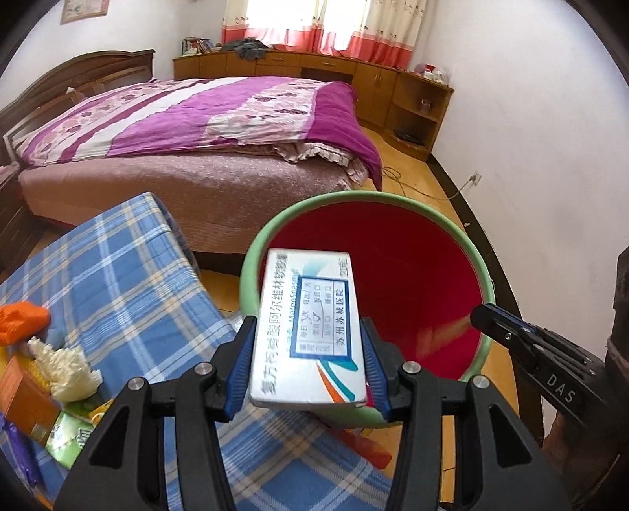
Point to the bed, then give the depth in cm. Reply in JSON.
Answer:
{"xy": [197, 129], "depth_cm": 56.3}

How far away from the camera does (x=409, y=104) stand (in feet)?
6.26

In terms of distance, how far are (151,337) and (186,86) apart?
2.01 meters

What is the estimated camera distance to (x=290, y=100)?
88.4 cm

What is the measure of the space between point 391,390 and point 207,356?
0.467 feet

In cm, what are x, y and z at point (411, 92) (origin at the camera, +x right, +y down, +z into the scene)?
(98.3, -166.4, 182.0)

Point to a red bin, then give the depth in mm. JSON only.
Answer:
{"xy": [393, 275], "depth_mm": 333}

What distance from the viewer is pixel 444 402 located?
0.06 m

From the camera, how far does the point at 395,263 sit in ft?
1.05

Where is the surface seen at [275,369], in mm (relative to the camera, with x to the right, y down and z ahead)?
(-15, 46, 93)

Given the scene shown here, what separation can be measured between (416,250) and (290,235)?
16.2 centimetres

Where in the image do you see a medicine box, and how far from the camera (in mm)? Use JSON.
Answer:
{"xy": [310, 326], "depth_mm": 108}

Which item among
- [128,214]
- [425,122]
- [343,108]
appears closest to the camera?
[128,214]

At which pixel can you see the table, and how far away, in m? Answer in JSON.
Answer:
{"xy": [130, 275], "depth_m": 0.193}

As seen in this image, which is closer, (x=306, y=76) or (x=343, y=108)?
(x=343, y=108)

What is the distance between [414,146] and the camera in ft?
6.54

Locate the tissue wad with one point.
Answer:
(68, 367)

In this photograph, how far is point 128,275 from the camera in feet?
0.63

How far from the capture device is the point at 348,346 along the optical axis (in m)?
0.10

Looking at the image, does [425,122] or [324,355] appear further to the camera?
[425,122]

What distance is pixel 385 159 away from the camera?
72.86 inches

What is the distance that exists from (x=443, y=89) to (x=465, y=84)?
32.0 cm
